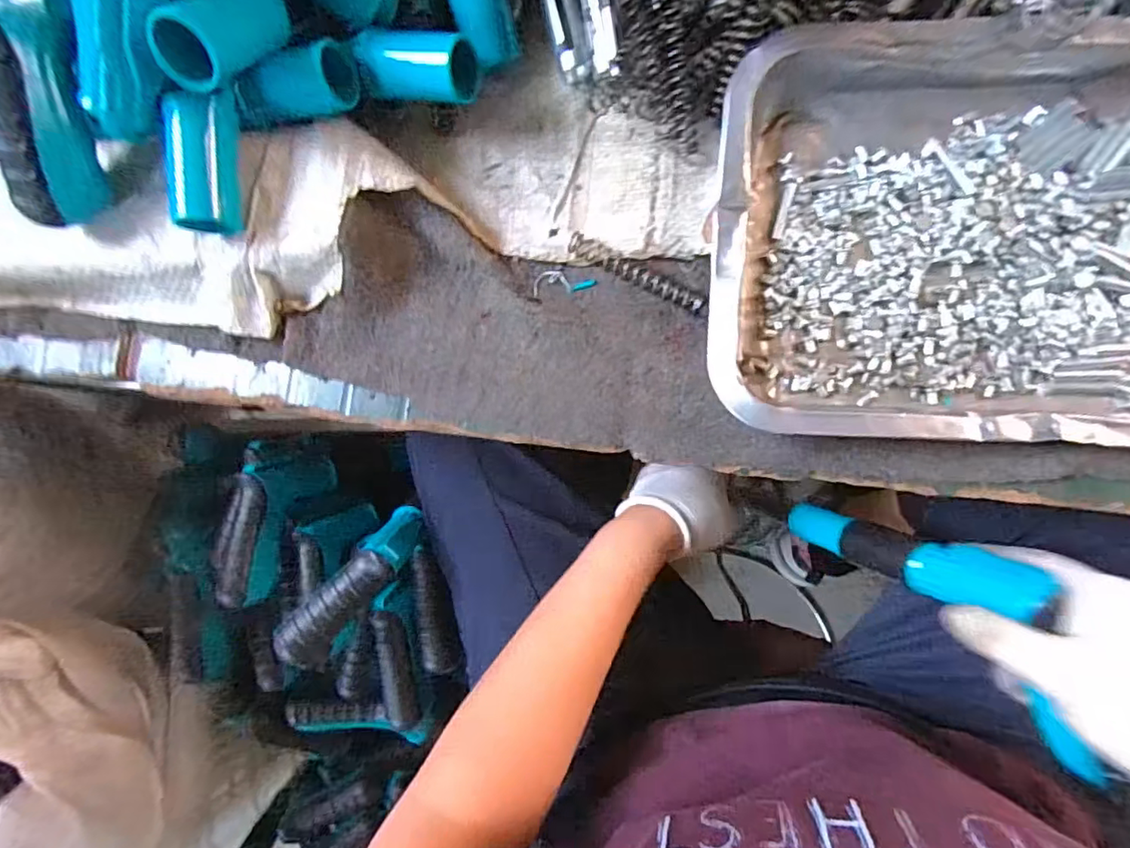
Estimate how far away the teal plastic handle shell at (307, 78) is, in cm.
28.6
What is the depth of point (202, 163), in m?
0.267
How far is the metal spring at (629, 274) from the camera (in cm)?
29.3
